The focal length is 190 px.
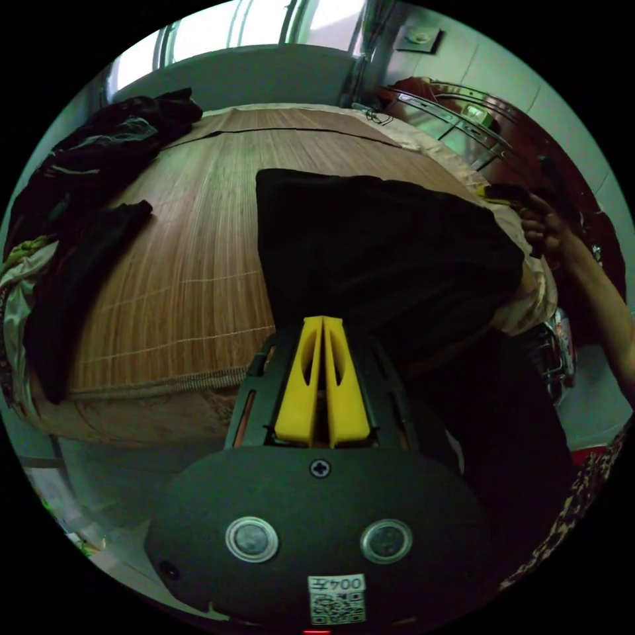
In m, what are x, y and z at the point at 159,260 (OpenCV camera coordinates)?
(-0.261, -0.101, 0.228)

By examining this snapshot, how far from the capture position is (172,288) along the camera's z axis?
215mm

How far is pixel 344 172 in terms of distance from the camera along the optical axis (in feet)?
1.36

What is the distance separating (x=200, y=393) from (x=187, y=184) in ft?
1.57

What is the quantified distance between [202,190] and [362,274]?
15.56 inches

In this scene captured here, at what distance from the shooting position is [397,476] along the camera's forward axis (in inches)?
1.67

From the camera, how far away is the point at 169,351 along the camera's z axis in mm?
184

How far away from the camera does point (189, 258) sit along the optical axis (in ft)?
0.78

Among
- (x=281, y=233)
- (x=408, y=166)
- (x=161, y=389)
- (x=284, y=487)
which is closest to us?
(x=284, y=487)

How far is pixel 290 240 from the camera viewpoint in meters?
0.26

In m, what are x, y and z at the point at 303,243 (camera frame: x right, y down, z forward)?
(-0.023, -0.115, 0.257)

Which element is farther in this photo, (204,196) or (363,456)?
(204,196)

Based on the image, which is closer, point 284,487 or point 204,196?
point 284,487

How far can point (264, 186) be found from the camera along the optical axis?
0.27m

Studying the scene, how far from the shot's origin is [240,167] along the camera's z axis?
36.1 cm

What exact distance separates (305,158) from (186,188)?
1.112 ft

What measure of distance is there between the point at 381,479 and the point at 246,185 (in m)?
0.49

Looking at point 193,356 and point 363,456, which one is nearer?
point 363,456

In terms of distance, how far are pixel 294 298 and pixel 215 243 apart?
0.550ft

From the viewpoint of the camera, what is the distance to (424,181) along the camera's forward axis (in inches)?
20.48

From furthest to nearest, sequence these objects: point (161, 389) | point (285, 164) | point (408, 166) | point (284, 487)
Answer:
point (408, 166), point (285, 164), point (161, 389), point (284, 487)

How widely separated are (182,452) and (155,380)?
3.70 inches

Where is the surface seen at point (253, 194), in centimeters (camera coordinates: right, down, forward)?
(-13.7, -26.6, 31.9)
